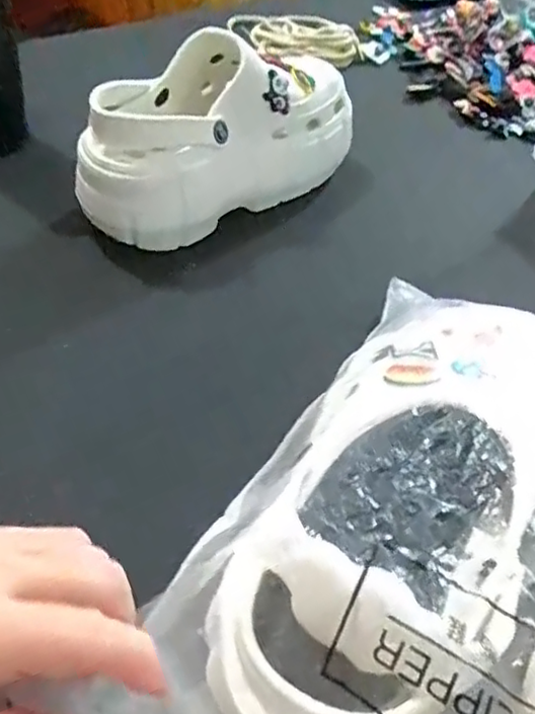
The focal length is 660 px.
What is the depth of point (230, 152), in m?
0.46
